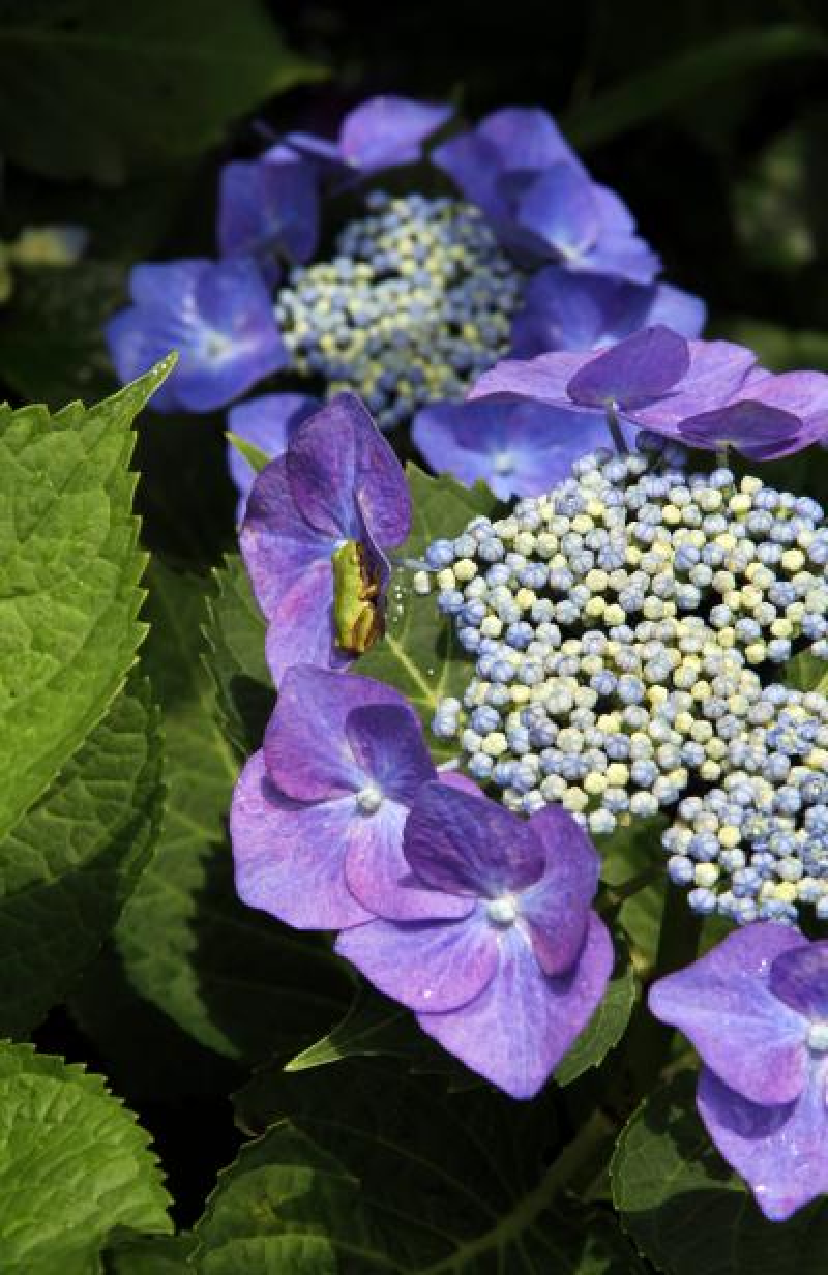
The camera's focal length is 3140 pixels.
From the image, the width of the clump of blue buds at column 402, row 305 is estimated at 4.7 centimetres.
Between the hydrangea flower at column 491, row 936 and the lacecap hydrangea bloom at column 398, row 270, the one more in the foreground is the hydrangea flower.
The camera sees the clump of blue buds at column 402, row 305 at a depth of 62.2 centimetres.
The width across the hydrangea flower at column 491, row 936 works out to 4.7 centimetres.
